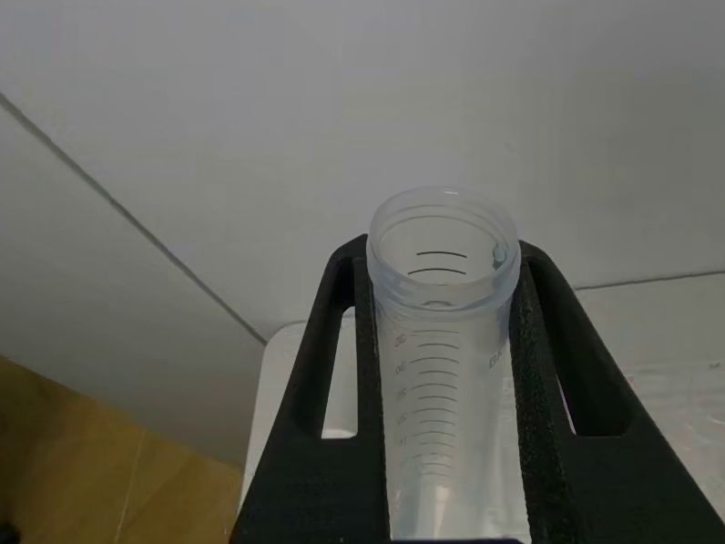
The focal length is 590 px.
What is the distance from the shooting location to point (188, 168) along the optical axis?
369mm

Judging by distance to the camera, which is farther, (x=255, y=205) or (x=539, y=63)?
(x=255, y=205)

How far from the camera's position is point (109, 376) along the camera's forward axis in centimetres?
82.1

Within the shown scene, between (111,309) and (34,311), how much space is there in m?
0.104

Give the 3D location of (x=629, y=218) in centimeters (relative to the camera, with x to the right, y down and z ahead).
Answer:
(17.8, -3.6, 38.0)

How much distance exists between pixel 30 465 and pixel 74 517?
0.814 feet

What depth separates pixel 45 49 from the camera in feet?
0.995

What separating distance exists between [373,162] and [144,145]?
13.7cm

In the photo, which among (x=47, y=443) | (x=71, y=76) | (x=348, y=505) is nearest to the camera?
(x=348, y=505)

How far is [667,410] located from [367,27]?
0.987 feet

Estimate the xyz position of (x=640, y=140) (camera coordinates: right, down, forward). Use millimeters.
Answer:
(156, -73, 319)

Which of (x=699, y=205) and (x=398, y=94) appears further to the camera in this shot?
(x=699, y=205)

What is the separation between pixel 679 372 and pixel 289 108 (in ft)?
0.989

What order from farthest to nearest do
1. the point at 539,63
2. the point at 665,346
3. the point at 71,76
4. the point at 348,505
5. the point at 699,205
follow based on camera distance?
the point at 665,346 → the point at 699,205 → the point at 71,76 → the point at 539,63 → the point at 348,505

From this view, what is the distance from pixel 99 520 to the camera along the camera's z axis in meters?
1.473

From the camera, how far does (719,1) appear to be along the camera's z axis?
0.804 feet

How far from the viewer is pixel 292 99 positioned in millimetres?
314

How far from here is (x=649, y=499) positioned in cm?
6.6

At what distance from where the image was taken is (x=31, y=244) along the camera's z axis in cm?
49.1

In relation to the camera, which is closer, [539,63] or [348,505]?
[348,505]

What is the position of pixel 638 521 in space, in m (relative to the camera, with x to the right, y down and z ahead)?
(0.031, 0.028, 0.064)

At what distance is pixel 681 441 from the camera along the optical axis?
36.3cm

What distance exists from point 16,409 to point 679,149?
194.0cm
